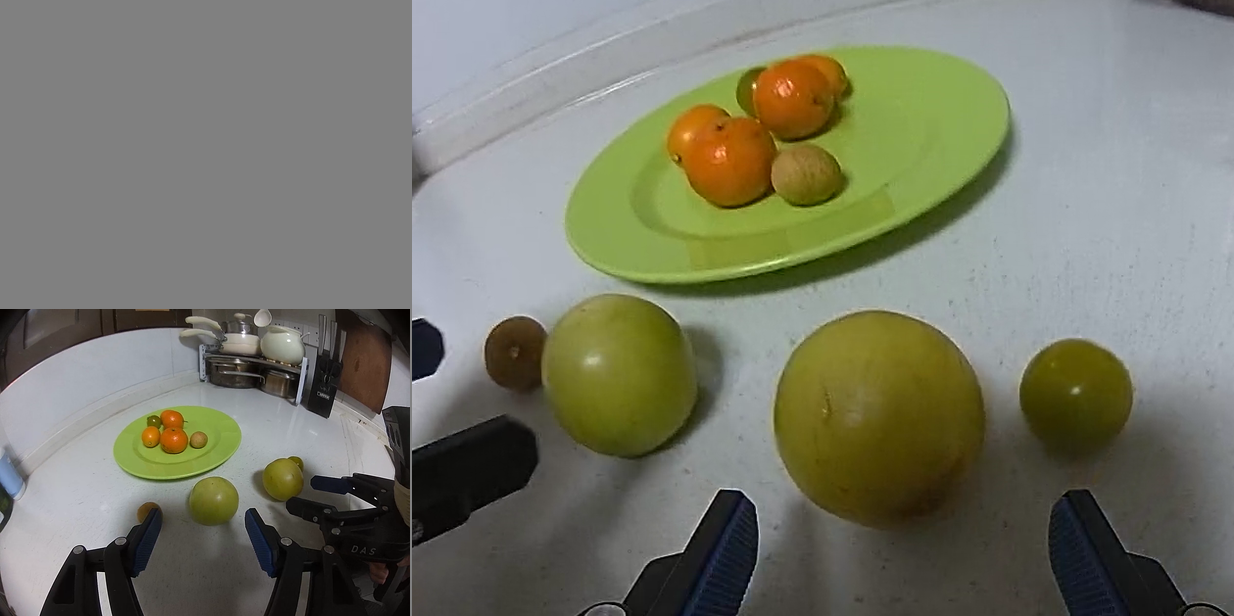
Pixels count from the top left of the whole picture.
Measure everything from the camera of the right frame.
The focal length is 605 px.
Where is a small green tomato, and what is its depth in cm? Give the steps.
Pixel: (1077, 397)
Edge pixels: (1035, 355), (1117, 437)
Span in pixels = sqrt((1117 - 1035)^2 + (437 - 355)^2) = 116 px
Physical span ≈ 3.0 cm
Depth = focal length * physical span / span in pixels = 605 * 3.0 / 116 = 15.6 cm
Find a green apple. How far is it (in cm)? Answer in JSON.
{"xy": [619, 373], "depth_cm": 15.2}
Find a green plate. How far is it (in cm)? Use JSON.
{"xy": [944, 123], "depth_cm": 26.9}
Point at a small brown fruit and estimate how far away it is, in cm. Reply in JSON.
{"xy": [515, 354], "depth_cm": 19.1}
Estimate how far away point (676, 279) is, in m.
0.205
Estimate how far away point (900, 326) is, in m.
0.133
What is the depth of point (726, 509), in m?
0.107
